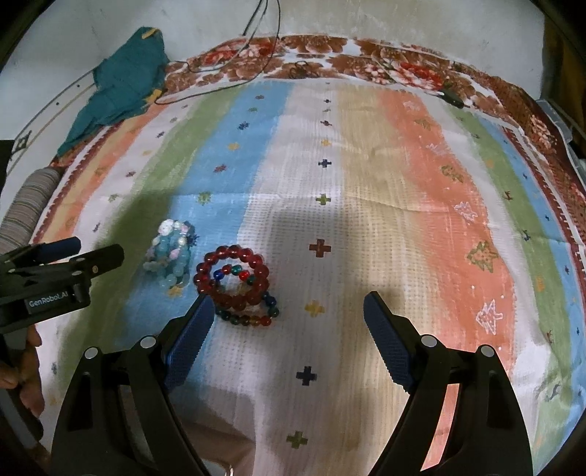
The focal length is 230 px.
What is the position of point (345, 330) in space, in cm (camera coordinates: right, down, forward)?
(4.3, 7.5, 17.1)

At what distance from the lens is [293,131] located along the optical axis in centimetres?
32.6

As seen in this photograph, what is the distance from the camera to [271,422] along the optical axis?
5.25 inches

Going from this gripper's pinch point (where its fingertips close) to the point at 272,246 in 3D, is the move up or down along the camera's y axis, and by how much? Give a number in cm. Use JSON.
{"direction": "up", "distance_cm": 2.9}

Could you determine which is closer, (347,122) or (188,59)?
(347,122)

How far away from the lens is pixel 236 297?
0.185m

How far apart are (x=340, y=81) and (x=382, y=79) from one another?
0.132 metres

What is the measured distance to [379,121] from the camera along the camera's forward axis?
0.337m

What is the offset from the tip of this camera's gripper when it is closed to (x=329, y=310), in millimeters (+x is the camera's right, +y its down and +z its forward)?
(30, 23, 52)

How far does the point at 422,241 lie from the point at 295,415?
20.2cm

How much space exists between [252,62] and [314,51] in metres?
0.205

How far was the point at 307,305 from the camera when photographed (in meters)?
0.186

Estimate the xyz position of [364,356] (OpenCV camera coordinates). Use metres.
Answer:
(0.058, 0.094, 0.158)

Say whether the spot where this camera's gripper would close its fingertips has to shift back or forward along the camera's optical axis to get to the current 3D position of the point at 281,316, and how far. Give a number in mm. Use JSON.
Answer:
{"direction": "forward", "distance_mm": 54}

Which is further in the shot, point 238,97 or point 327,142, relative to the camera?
point 238,97

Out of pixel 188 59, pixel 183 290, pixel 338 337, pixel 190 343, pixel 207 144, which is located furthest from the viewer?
pixel 188 59

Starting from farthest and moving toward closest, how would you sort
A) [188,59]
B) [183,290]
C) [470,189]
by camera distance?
[188,59], [470,189], [183,290]

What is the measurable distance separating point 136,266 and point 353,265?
0.241m

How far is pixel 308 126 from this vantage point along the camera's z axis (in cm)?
33.2

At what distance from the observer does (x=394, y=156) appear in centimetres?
28.2

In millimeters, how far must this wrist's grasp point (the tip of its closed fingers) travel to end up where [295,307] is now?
60

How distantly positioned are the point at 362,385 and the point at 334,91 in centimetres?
51.9

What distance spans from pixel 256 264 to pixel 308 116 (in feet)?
0.926

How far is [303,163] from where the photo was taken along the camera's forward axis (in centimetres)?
27.9

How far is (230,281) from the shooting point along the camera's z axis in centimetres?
20.4

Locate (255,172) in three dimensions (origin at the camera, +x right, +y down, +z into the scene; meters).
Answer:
(-0.048, -0.086, 0.279)
